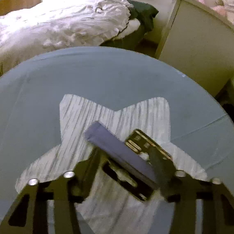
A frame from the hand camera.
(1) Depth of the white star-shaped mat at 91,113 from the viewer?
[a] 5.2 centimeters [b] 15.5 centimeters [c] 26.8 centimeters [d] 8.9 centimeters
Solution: b
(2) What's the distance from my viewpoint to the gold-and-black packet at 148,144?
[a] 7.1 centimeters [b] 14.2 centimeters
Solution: b
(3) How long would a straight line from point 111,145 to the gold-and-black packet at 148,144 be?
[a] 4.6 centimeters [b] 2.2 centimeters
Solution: a
